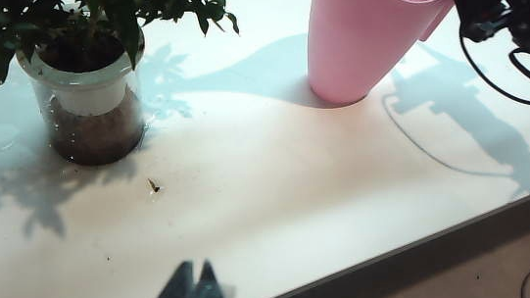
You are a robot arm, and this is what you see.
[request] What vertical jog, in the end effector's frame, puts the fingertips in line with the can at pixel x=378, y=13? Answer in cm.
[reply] 5.3 cm down.
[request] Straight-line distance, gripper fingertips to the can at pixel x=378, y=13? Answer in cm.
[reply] Around 37.8 cm.
